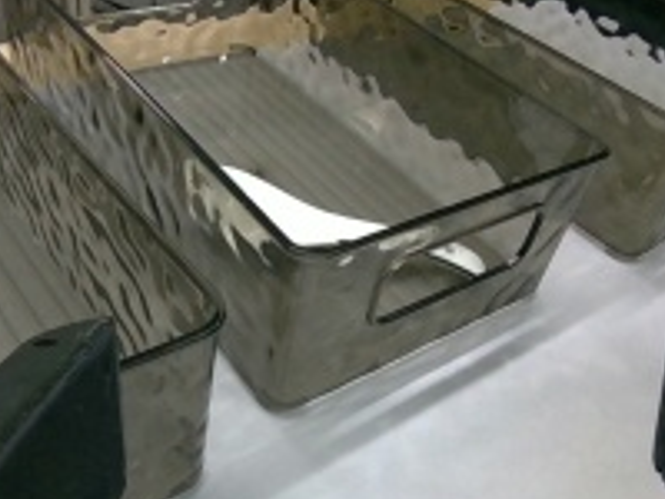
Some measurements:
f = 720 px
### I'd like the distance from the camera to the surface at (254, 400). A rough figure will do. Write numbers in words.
two hundred fifty-eight millimetres

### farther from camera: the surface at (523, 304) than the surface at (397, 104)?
no

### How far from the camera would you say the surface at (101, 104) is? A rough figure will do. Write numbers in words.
two hundred ninety-seven millimetres

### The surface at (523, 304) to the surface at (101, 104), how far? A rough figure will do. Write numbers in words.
two hundred millimetres

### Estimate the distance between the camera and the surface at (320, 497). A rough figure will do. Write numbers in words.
two hundred thirty-two millimetres

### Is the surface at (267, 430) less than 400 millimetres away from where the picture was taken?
yes

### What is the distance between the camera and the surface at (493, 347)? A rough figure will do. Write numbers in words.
three hundred millimetres

